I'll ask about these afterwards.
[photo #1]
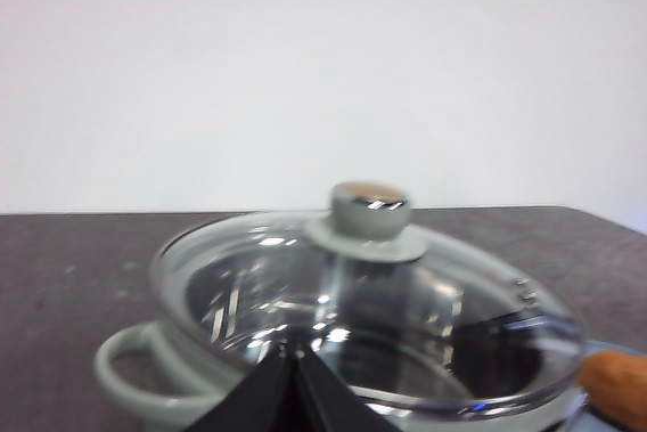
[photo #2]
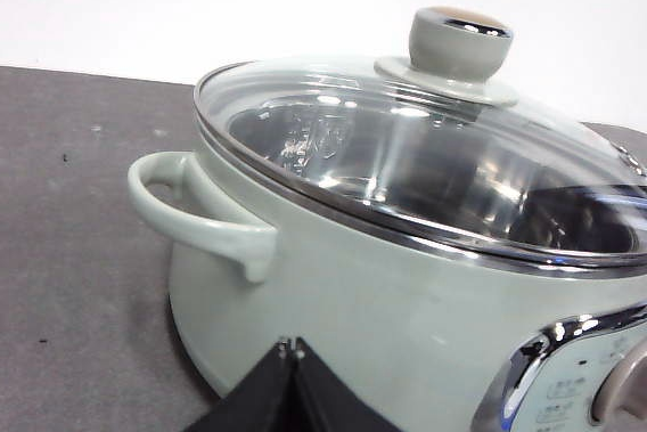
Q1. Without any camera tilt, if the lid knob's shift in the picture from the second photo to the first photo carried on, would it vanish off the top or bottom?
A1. Bottom

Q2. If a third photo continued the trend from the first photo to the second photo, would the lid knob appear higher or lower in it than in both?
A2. Higher

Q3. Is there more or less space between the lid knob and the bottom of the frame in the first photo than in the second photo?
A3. Less

